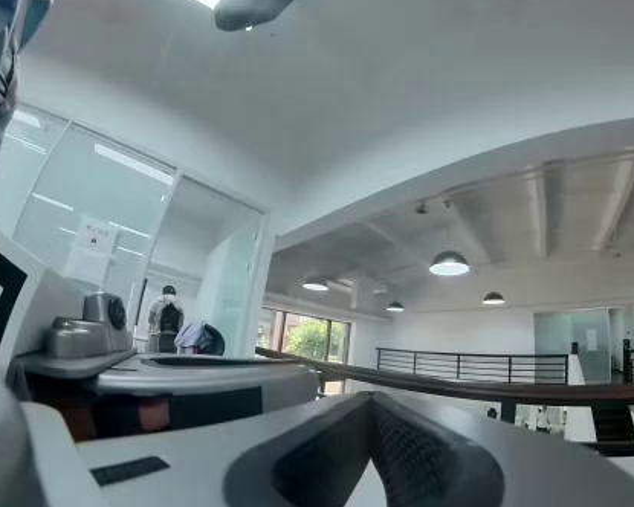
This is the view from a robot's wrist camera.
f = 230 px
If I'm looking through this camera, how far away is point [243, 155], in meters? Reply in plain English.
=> From where the picture was taken, point [243, 155] is about 2.628 meters away.
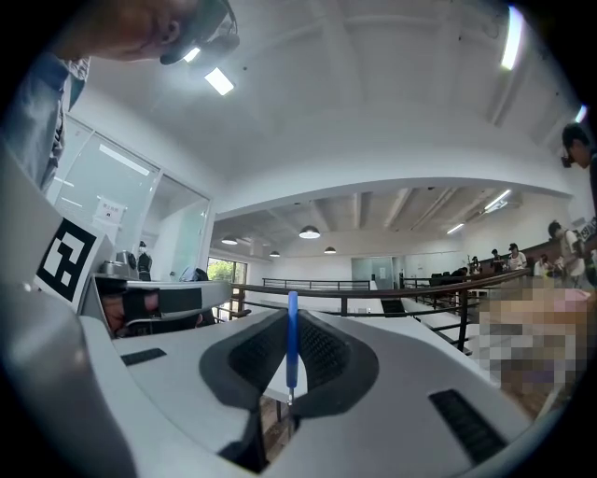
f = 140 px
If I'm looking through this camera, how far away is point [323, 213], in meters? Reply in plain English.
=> From where the picture was taken, point [323, 213] is about 5.522 meters away.
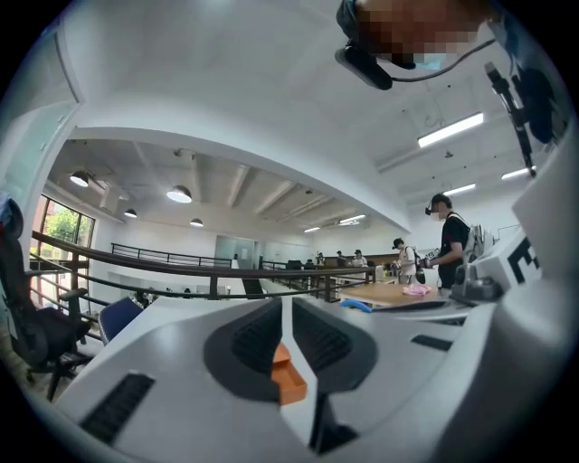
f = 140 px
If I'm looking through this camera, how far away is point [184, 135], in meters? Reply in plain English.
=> From where the picture was taken, point [184, 135] is about 0.978 meters away.
